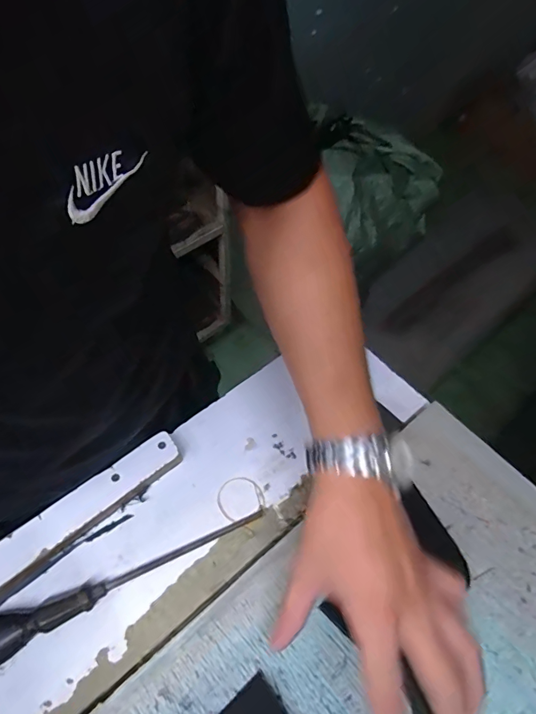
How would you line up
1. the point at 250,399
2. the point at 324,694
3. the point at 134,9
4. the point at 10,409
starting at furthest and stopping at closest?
the point at 250,399
the point at 324,694
the point at 134,9
the point at 10,409

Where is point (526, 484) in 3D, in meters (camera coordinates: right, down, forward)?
(0.259, 0.129, 0.440)

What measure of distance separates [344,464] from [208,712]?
0.717 ft

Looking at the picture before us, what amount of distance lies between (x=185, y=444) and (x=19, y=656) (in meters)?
0.229

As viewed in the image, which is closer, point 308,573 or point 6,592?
point 308,573

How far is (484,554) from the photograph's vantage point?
15.50 inches

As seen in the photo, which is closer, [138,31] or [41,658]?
[138,31]

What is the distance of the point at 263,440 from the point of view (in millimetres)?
476

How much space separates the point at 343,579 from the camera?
10.74 inches

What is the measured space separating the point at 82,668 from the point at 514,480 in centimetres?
43.6

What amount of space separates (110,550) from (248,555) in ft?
0.434

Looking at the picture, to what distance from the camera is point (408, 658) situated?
0.258 metres

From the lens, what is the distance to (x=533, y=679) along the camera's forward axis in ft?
1.133

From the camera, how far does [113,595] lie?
379 mm

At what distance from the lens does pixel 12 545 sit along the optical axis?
0.381 metres

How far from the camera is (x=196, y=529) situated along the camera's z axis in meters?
0.420

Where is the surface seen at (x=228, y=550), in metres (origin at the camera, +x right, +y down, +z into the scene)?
(-0.039, 0.189, 0.411)

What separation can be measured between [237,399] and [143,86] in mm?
315

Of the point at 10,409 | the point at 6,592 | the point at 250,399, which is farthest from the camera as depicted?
the point at 250,399

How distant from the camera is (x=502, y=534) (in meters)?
0.408

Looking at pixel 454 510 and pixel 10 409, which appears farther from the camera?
pixel 454 510

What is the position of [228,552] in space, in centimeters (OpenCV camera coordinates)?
(-3.9, 19.1, 41.0)

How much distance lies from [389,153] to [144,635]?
1.236 metres
